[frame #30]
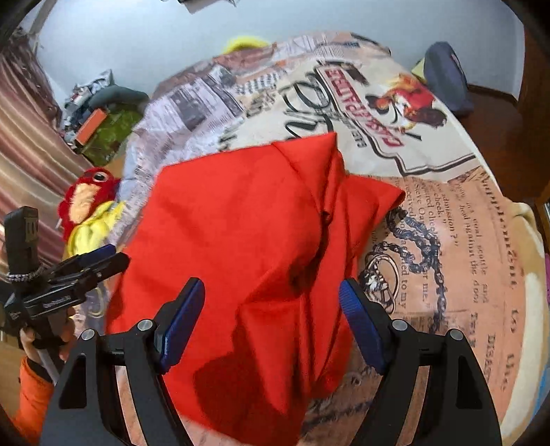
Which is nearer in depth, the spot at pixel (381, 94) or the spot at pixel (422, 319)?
spot at pixel (422, 319)
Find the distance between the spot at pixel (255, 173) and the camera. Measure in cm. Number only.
18.1
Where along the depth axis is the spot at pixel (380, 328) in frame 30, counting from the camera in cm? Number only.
6.8
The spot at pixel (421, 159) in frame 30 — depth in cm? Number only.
23.0
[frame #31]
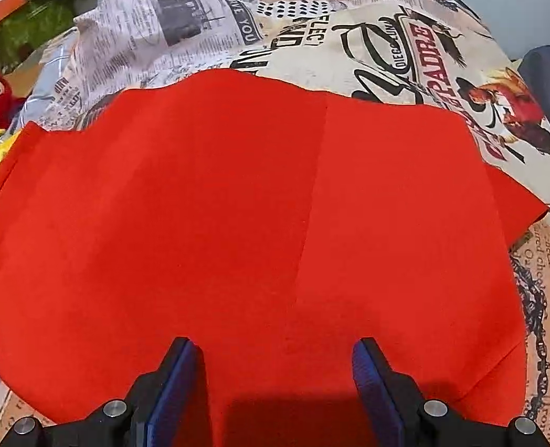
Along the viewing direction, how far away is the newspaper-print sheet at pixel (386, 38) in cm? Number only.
34.9
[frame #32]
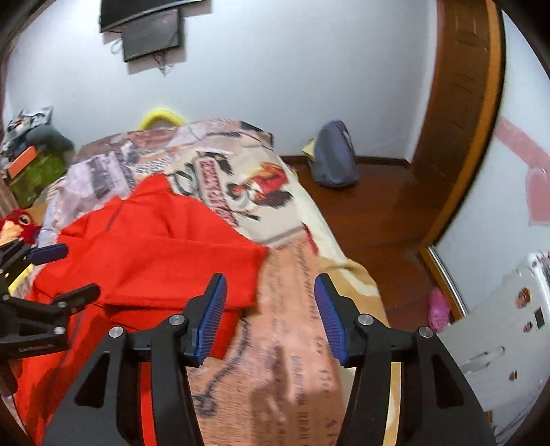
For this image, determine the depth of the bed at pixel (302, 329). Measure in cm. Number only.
24.1
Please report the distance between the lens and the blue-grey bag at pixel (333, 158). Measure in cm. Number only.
129.6
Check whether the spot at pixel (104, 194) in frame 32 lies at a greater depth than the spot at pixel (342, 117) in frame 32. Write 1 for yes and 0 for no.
0
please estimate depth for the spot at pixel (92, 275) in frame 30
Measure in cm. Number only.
14.1
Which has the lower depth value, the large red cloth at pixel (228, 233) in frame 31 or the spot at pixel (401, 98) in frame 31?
large red cloth at pixel (228, 233) in frame 31
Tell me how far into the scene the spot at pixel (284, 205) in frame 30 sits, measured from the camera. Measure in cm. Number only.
14.8
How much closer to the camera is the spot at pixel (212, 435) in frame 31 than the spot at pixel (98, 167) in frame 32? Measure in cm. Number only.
40.1
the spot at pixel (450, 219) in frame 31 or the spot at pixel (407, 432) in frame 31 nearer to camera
spot at pixel (407, 432) in frame 31
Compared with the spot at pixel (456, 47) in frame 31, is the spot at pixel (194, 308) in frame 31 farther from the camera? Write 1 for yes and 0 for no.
0
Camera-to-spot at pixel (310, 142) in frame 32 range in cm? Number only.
141.7
